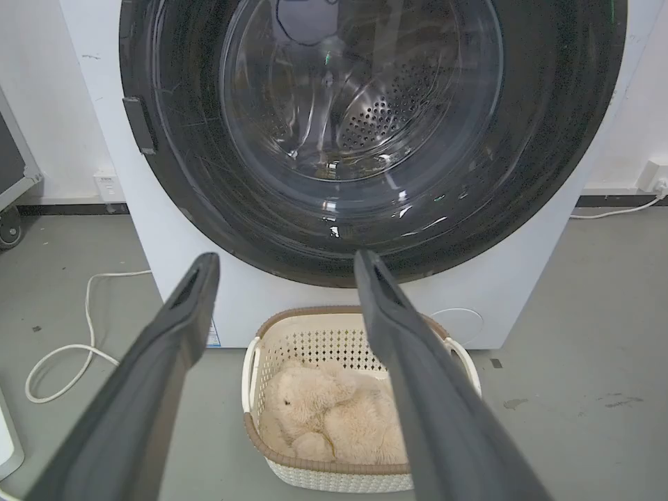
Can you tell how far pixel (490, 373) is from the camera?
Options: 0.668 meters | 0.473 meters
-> 0.668 meters
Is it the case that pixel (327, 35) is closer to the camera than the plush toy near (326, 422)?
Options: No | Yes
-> Yes
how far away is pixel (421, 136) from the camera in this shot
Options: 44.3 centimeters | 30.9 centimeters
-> 44.3 centimeters
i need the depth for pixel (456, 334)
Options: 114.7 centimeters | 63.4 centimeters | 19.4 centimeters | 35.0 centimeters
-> 63.4 centimeters
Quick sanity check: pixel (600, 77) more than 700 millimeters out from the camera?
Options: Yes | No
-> No
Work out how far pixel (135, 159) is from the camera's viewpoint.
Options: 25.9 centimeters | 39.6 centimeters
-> 39.6 centimeters
